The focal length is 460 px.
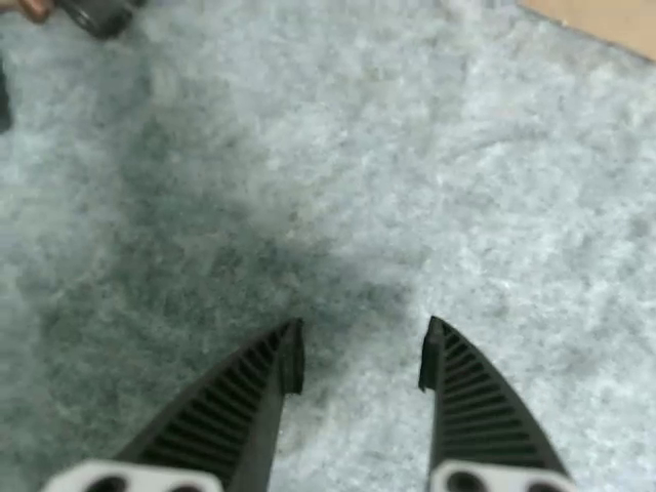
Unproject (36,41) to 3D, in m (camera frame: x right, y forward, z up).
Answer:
(-0.092, 0.139, 0.062)

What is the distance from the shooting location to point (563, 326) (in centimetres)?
13.3

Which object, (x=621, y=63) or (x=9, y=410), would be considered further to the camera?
(x=621, y=63)

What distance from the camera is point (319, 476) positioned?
0.125 m

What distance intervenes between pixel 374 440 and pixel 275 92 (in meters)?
0.105

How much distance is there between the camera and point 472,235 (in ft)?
0.446

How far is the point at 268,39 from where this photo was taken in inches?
5.59

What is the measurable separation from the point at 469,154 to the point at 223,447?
0.104 metres

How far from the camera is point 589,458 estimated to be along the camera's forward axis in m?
0.129

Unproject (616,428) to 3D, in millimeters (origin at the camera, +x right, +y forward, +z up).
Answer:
(78, 130, -51)

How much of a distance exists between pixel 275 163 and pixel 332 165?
17 millimetres

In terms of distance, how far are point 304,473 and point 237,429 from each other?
0.045 m

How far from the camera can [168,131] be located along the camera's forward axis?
0.137 metres

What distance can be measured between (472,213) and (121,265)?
0.335 feet

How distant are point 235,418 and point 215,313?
0.044 metres

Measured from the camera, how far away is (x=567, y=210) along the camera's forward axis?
138mm

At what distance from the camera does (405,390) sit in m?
0.129

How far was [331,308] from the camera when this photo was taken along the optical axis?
0.432 ft

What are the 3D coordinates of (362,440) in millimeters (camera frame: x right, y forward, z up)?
(6, 127, -53)
